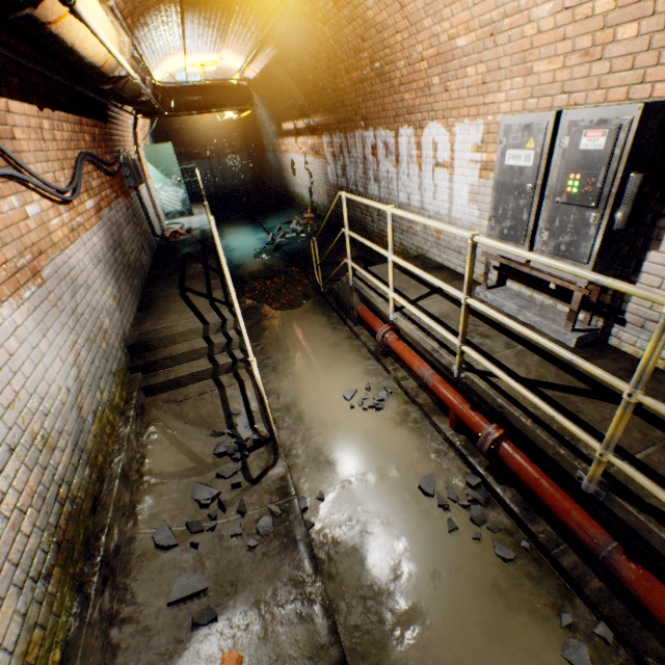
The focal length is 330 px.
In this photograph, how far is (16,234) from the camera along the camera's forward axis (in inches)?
97.5

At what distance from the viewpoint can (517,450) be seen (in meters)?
2.79

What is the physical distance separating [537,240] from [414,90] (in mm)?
2847

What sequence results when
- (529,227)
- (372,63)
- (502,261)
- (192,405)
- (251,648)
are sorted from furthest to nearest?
(372,63), (192,405), (502,261), (529,227), (251,648)

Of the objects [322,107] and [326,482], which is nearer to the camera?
[326,482]

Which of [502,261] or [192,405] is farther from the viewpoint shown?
[192,405]

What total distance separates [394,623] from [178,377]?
3234 millimetres

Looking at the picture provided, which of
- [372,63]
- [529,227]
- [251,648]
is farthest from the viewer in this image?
[372,63]

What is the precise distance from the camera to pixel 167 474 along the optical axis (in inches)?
125

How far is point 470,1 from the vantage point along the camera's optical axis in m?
3.07

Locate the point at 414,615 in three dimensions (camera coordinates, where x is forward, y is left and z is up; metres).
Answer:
(2.38, -0.58, -2.02)

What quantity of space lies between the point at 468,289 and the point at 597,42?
6.60 ft

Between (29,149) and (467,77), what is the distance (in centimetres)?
435

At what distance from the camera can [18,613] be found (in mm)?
1653

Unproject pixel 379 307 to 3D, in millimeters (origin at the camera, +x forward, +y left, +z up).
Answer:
(4441, -632, 340)

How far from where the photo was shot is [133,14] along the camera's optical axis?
14.9ft

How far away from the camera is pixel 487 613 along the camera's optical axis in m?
2.34

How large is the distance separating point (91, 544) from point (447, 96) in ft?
18.3

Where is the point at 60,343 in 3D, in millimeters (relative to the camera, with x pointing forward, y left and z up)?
(2707, 2212, -89)

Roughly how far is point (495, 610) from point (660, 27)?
403 cm

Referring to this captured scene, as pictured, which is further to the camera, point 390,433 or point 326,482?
point 390,433

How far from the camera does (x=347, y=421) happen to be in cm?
399

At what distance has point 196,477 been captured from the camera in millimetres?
3246
